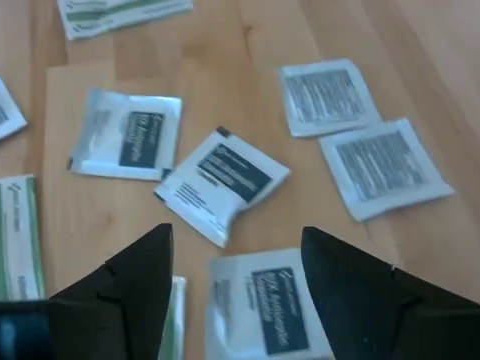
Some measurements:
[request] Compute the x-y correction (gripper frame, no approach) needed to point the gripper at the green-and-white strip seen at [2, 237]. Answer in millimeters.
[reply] Left: 116 mm, down: 26 mm.
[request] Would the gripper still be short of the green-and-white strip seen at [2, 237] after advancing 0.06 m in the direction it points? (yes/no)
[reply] No.
